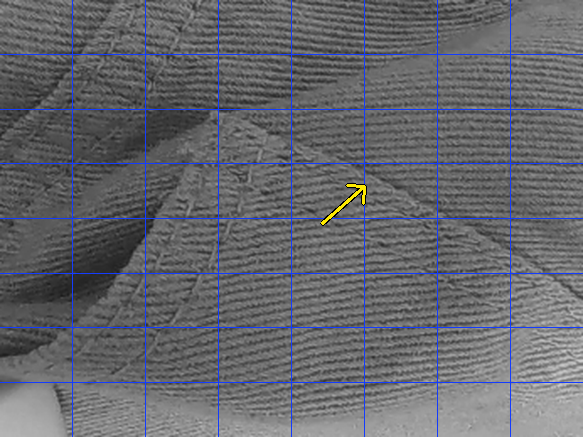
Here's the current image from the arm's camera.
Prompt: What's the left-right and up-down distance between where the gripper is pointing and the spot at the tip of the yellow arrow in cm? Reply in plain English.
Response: The planar move that aligns the end effector with the spot at the tip of the yellow arrow is 0.4 centimeters to the left and 2.5 centimeters up.

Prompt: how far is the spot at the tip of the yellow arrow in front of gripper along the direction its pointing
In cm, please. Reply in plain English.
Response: Along where the gripper points, the separation between its tips and the spot at the tip of the yellow arrow is 2.2 centimeters.

